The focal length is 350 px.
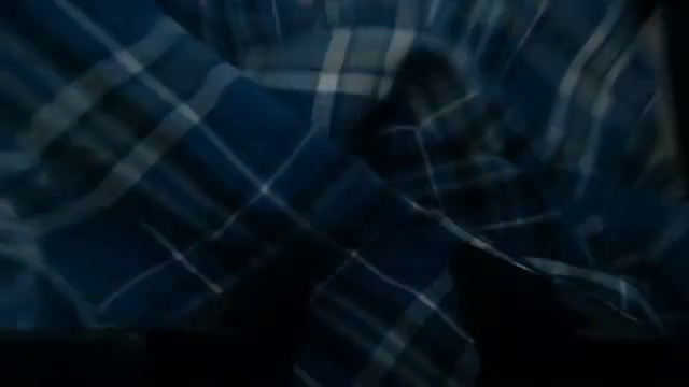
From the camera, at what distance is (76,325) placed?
0.102 m

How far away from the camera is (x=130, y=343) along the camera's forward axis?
0.035 m

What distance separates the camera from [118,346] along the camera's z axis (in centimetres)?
3.5
